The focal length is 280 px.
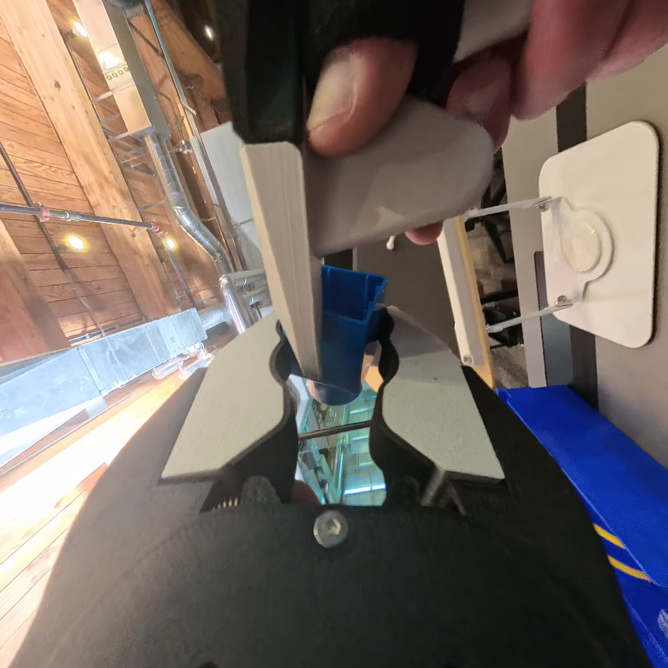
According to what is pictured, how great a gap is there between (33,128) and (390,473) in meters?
3.946

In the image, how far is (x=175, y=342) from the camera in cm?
226.1

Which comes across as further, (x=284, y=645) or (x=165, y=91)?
(x=165, y=91)

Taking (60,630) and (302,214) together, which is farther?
(302,214)

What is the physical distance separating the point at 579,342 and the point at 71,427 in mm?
2634

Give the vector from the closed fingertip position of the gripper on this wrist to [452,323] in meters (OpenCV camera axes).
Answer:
(0.146, -0.003, 0.205)

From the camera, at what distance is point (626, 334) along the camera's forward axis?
31.6cm

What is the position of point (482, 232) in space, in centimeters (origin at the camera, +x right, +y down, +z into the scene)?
(123.7, -85.0, 234.2)

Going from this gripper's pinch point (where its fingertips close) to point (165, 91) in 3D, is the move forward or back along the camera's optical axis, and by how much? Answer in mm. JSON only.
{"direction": "forward", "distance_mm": 3892}

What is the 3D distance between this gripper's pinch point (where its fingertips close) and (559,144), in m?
0.415

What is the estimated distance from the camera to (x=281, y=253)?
0.073m

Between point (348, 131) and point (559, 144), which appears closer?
point (348, 131)

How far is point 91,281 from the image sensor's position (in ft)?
8.523

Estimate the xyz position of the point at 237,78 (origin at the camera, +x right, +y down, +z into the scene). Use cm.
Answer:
(-2.0, -5.2, 5.7)

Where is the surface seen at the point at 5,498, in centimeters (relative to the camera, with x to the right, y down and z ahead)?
(-155.7, 78.0, 132.9)

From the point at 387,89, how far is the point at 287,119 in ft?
0.072

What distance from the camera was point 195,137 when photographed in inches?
159.02

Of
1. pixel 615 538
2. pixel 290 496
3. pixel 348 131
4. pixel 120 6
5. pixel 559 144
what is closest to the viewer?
pixel 348 131

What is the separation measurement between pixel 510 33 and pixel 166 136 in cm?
387.6

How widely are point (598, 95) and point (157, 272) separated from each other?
341.1 centimetres

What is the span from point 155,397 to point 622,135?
9.028 ft

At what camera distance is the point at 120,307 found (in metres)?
2.823

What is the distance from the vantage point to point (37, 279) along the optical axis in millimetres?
2182

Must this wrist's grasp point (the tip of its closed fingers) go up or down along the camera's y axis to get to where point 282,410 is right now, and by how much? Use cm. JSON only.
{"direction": "down", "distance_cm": 3.1}

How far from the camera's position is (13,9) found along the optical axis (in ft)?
7.694

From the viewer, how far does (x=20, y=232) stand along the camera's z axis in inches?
84.63

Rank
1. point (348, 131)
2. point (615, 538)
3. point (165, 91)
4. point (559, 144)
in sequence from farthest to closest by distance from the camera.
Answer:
point (165, 91) → point (559, 144) → point (615, 538) → point (348, 131)
